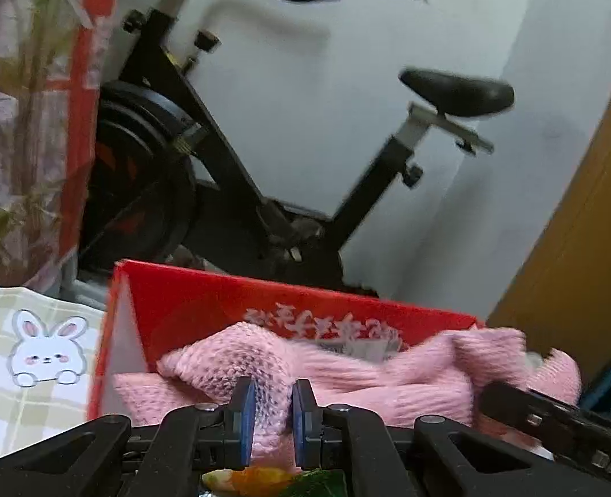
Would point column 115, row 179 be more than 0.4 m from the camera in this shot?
yes

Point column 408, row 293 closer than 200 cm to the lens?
yes

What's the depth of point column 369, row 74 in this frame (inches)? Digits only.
43.3

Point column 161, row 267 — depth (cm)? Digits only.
27.4

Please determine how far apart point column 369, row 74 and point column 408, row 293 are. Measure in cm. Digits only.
66.9

